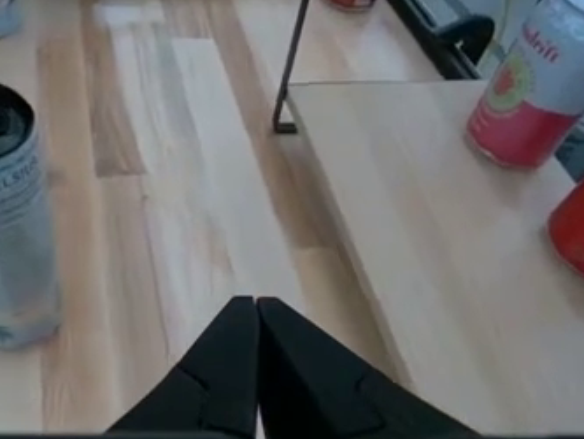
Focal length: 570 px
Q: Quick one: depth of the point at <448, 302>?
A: 14 in
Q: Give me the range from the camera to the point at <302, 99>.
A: 18 in
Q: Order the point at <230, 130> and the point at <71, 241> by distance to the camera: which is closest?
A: the point at <71, 241>
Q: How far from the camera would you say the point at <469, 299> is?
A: 15 in
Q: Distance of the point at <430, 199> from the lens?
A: 17 in
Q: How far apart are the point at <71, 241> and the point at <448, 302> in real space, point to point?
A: 10 in
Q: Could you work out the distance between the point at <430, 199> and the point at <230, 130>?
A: 7 in
